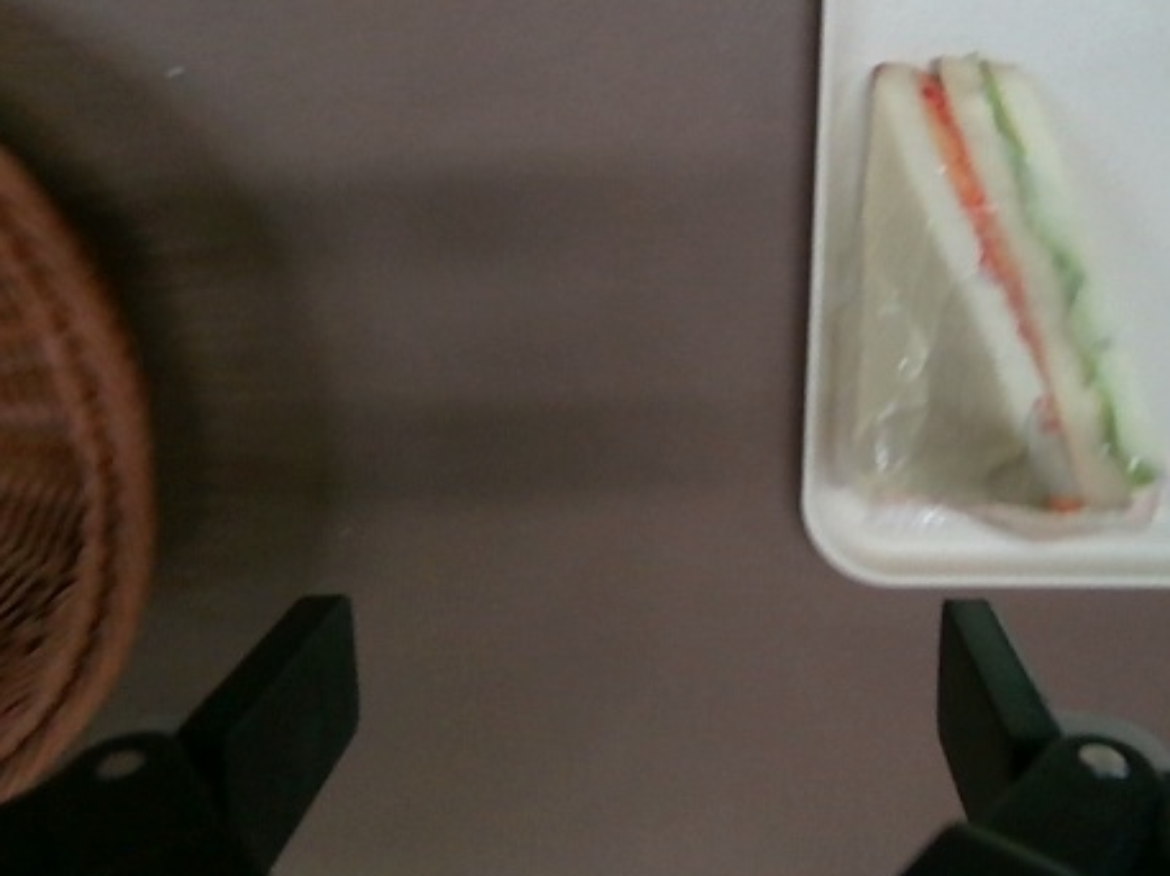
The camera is 13 inches above the work surface.
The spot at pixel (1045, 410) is 4 inches above the work surface.
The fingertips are 7 inches off the work surface.
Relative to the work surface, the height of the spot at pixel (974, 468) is 3 inches.
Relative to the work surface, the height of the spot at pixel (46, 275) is 2 inches.
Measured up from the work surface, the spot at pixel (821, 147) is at 0 inches.
